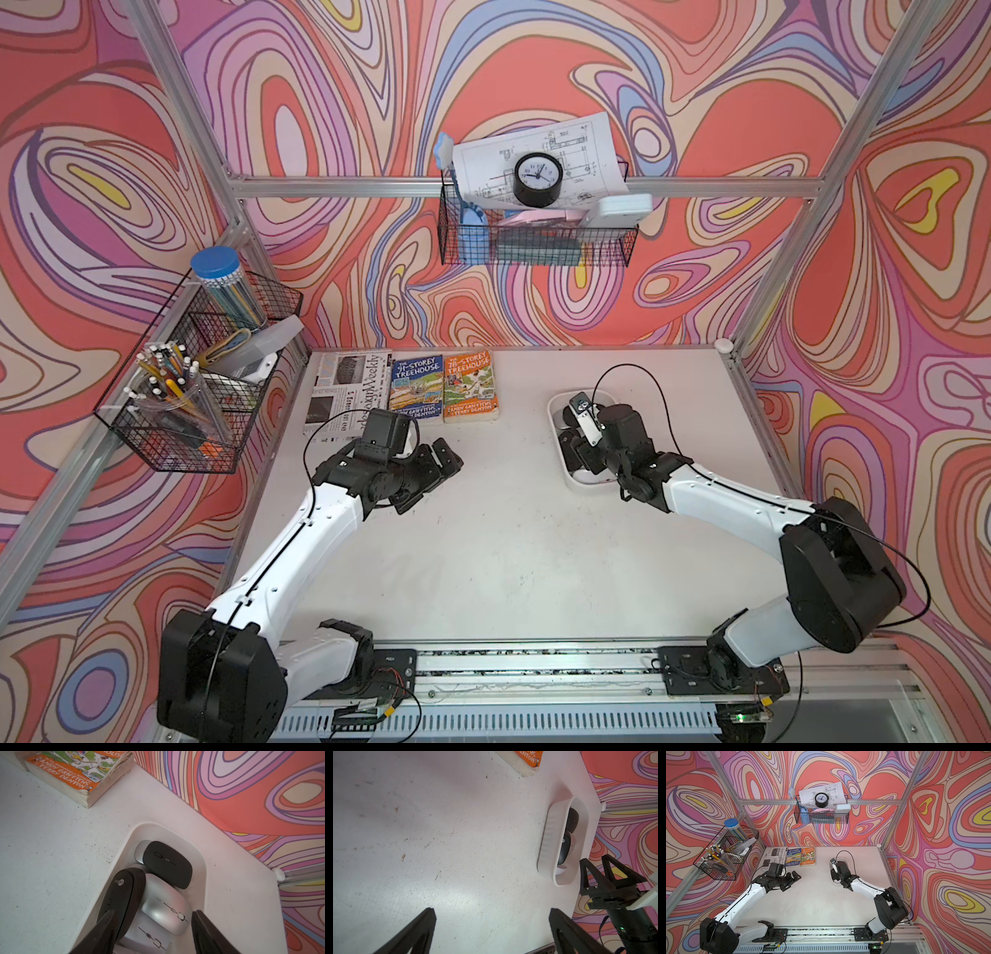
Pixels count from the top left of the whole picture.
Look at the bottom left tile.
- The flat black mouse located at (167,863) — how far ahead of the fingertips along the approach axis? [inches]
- approx. 5 in
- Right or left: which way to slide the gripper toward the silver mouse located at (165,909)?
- right
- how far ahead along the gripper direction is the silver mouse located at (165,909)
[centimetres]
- approx. 6 cm
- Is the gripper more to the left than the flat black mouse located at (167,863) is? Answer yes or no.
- yes
